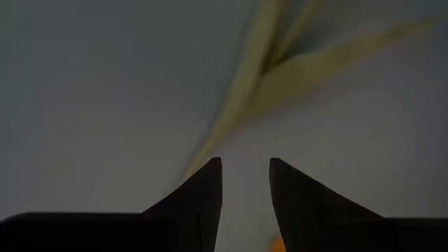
[INFO] offset from gripper axis to the stem at (238, 105) (cm): 0.3 to the left and 2.1 up
[INFO] forward end effector travel left to the stem at (238, 105) (cm): 3.4
